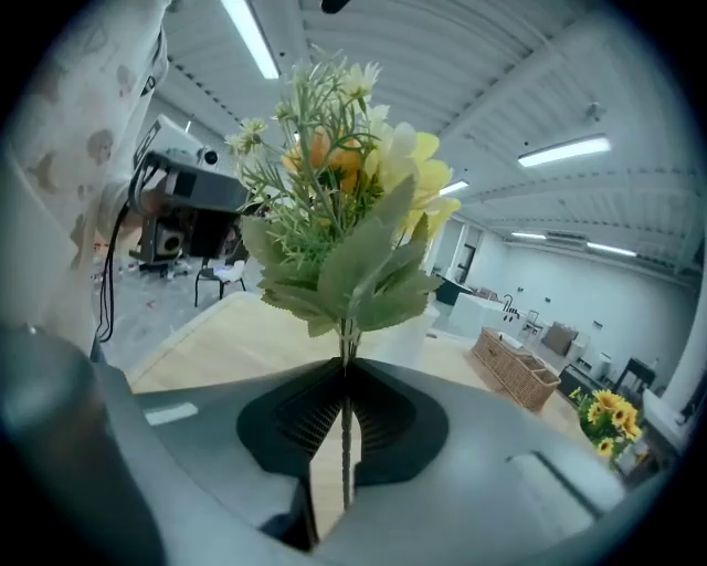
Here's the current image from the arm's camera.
Estimate how far from the lens the point at (482, 175) is. Give it in feet.
Approximately 7.9 ft.
Depth reading at the point at (472, 163) (feet)?
Approximately 7.3 ft.
Find the depth of the point at (492, 270). Give it in feet.
Approximately 14.8 ft.
how far away is the point at (213, 274) from the camera in this shot
Give it in feet.
Approximately 4.4 ft.
